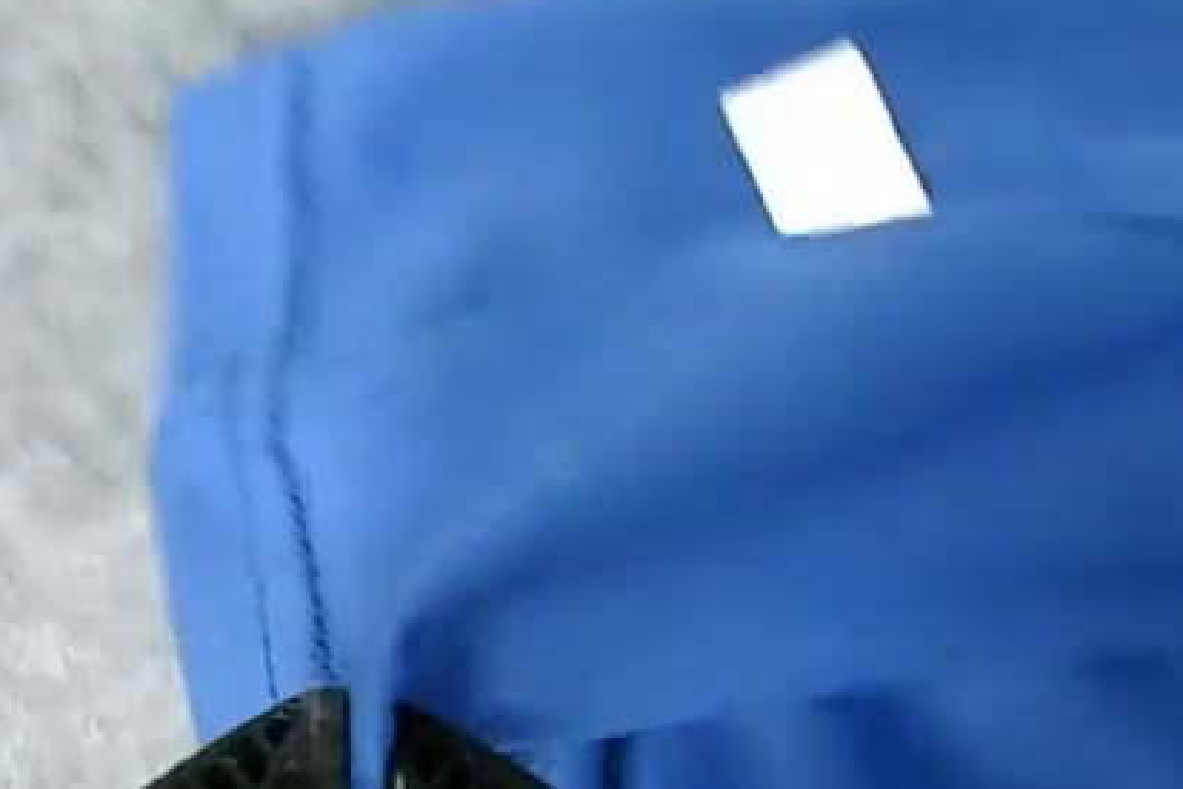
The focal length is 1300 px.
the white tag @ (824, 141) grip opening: 0.02 metres
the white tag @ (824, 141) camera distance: 0.16 metres
